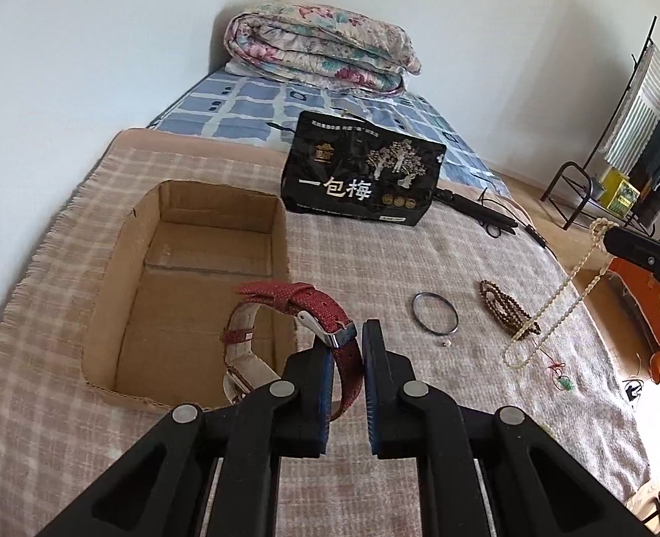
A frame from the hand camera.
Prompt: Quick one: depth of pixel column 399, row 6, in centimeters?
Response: 111.9 cm

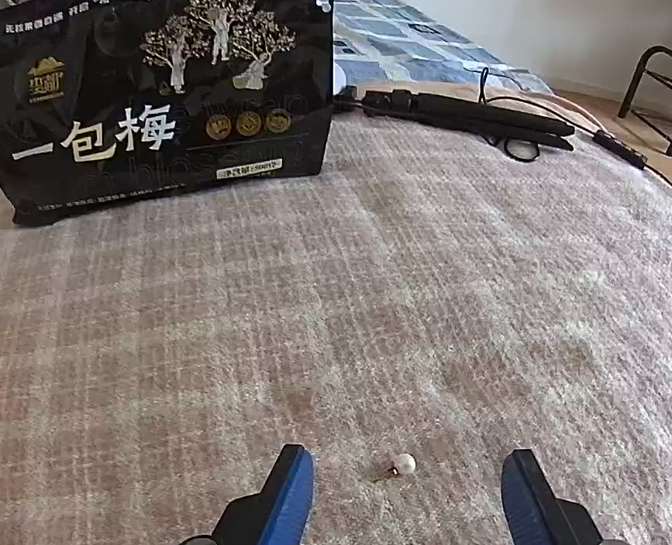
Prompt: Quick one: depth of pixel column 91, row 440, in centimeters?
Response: 17.6 cm

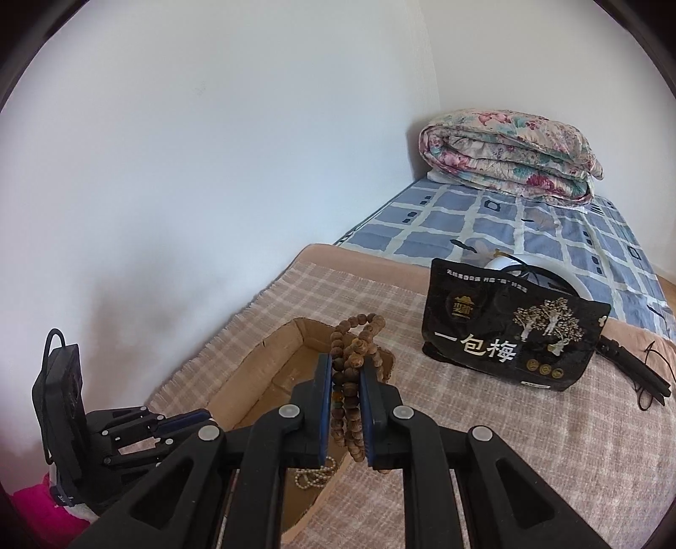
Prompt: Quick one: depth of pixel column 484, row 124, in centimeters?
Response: 66.2 cm

